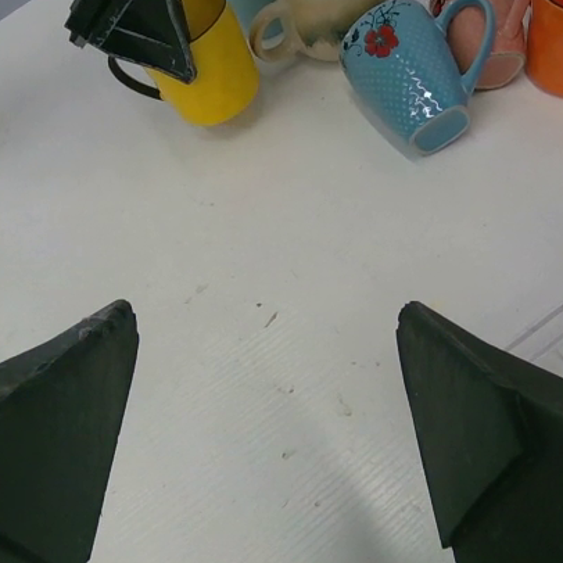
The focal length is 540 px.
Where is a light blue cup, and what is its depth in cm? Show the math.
Position in the image: (395, 54)
Opposite edges: (343, 43), (476, 81)
Size in the image = √((476 - 343)² + (81 - 43)²) = 138 px
Actual size ≈ 10.8 cm
Depth = focal length · actual size / size in the image = 540 · 10.8 / 138 = 42.3 cm
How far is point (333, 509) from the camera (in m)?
0.334
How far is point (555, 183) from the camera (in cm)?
40.1
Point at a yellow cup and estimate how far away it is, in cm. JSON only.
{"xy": [222, 89], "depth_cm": 44.7}
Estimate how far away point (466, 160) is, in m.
0.431
